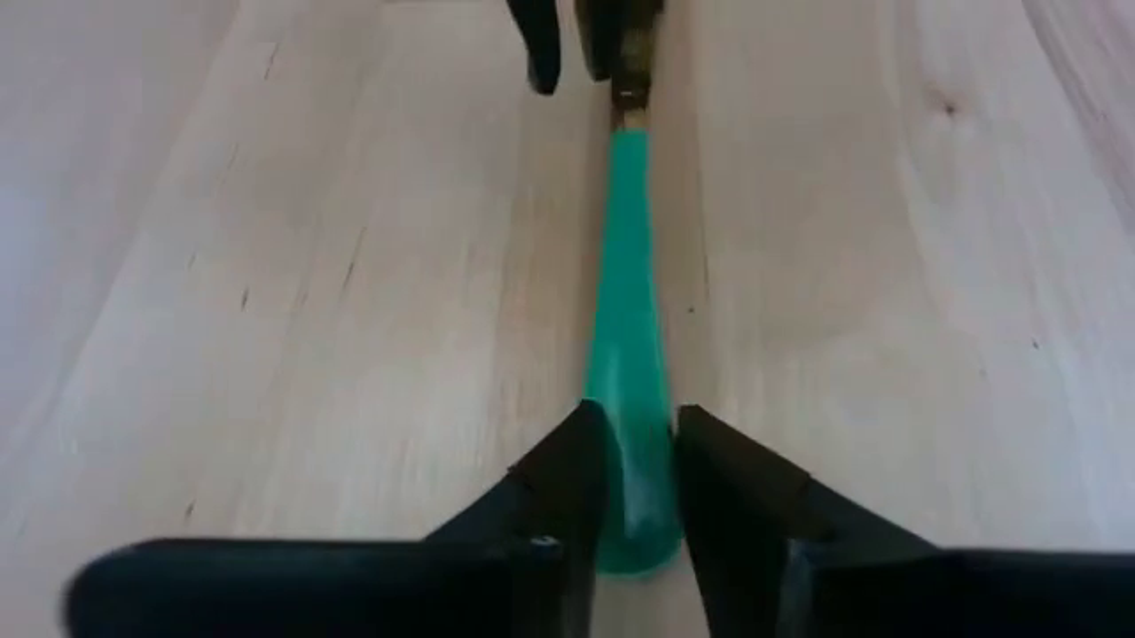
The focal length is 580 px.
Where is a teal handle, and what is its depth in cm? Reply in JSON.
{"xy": [641, 539], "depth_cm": 9.0}
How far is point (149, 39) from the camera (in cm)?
14.3
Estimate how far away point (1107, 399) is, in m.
0.096
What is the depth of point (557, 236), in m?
0.114
